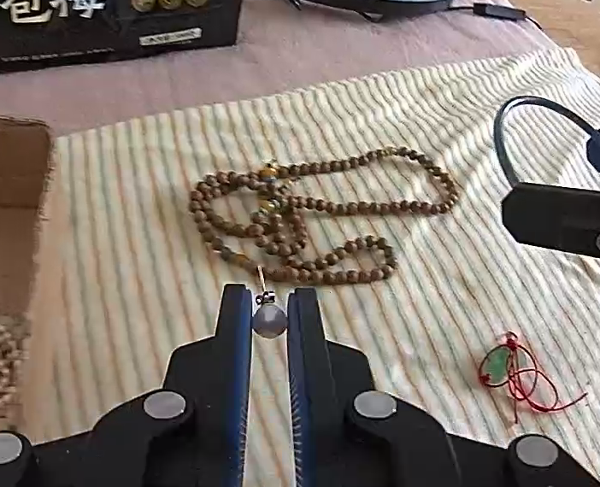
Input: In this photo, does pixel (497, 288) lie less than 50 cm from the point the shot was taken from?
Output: yep
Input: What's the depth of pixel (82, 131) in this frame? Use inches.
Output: The camera is 12.2 in from pixel (82, 131).
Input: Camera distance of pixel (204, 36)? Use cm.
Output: About 37.7 cm from the camera.
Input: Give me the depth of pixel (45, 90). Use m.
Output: That's 0.330 m.
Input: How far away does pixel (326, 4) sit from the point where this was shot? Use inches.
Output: 17.3 in or so.
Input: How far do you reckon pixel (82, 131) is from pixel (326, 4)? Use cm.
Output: Just about 25.3 cm.
